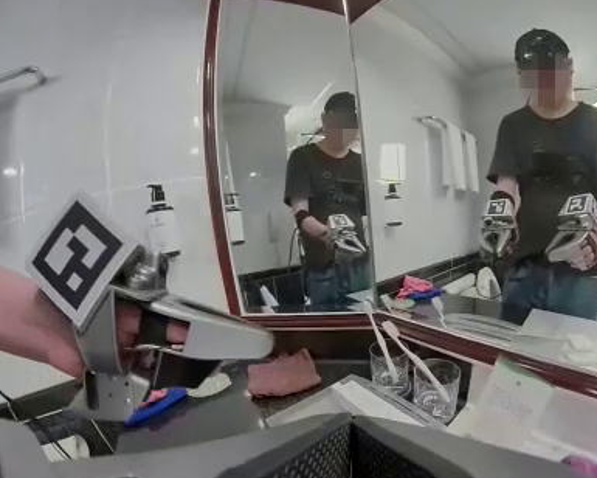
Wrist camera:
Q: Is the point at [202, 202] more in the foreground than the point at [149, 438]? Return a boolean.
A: False
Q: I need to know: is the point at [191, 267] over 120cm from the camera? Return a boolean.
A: False
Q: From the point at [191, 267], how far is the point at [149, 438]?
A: 39.5cm.
